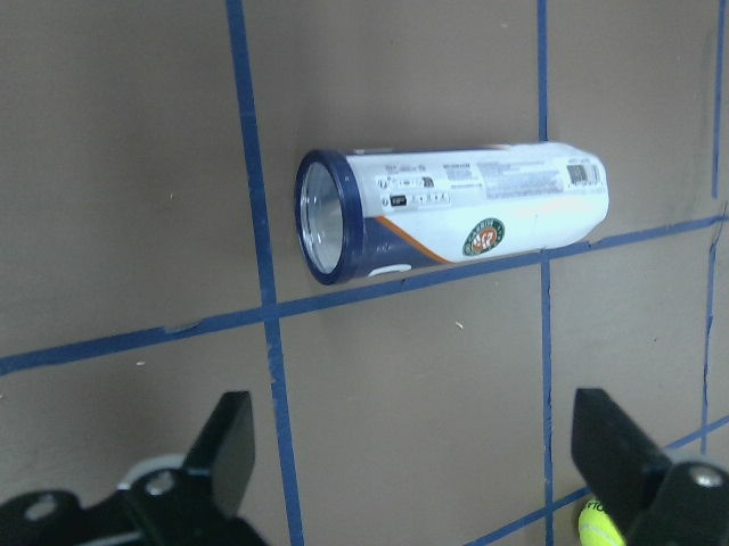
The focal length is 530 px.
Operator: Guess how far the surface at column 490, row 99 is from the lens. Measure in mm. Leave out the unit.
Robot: 402
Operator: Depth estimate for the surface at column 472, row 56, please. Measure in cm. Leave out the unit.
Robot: 38.9
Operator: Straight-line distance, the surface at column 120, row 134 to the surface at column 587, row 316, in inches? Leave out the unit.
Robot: 15.9
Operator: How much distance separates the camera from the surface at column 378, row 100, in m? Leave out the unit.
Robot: 0.359
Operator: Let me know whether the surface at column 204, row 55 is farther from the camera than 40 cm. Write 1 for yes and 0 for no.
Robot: 0
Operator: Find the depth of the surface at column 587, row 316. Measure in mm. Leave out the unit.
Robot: 486
